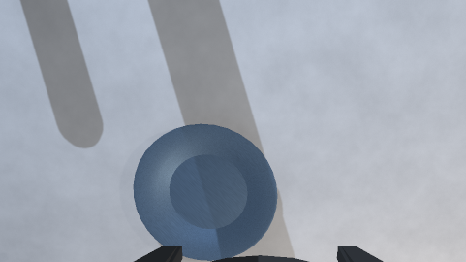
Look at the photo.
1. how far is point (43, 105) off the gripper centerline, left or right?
28.3 cm left.
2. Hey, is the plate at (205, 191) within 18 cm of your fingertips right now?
No.
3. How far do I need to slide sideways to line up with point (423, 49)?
20.4 cm right.
